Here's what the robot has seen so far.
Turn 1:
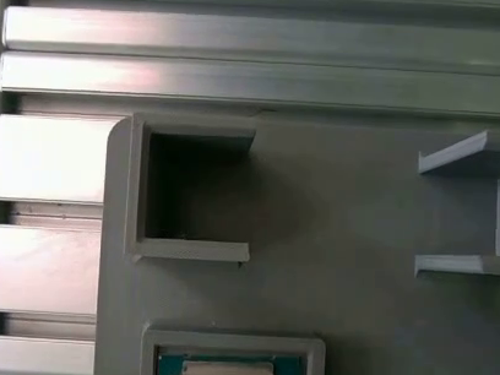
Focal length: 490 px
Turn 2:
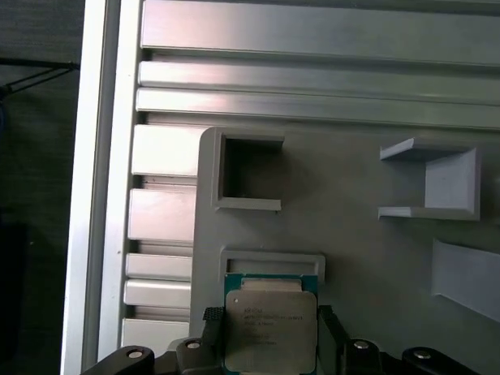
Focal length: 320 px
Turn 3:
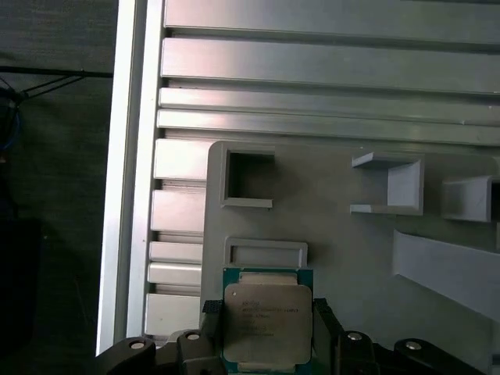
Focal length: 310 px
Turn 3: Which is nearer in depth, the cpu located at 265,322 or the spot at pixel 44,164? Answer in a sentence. Between the cpu located at 265,322 and the spot at pixel 44,164, the lens is nearest to the cpu located at 265,322.
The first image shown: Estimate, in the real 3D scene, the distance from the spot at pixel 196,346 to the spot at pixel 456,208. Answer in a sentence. The 3D distance between the spot at pixel 196,346 and the spot at pixel 456,208 comes to 10.0 centimeters.
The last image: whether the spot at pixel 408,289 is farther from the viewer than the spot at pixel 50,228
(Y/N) N.
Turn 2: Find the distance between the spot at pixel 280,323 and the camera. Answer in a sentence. The depth of the spot at pixel 280,323 is 14.7 centimeters.
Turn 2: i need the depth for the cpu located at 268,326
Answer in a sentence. The depth of the cpu located at 268,326 is 14.7 centimeters.
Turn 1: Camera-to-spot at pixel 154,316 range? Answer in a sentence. The spot at pixel 154,316 sits 15.9 centimeters from the camera.
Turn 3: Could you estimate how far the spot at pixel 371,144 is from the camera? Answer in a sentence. The camera sees the spot at pixel 371,144 at a depth of 24.0 centimeters.
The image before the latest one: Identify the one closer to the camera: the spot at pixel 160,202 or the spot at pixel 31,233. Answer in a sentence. Comparing how far the spot at pixel 160,202 and the spot at pixel 31,233 are from the camera, the nearer is the spot at pixel 160,202.
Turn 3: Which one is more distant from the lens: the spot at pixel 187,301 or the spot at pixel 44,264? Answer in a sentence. In terms of distance to the camera, between the spot at pixel 187,301 and the spot at pixel 44,264 the larger belongs to the spot at pixel 44,264.
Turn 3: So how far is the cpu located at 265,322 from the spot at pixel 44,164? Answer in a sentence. From the cpu located at 265,322 to the spot at pixel 44,164 it is 121.4 centimeters.
